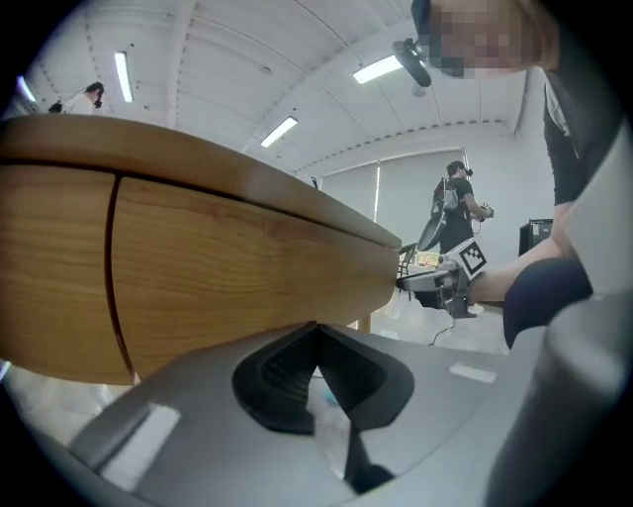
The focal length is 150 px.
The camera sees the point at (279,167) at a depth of 170.8 in.
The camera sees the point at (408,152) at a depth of 95.3 in.
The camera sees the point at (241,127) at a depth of 103.9 in.
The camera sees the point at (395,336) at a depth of 27.0 in.
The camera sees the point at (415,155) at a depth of 94.7 in.
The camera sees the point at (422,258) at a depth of 91.1 in.
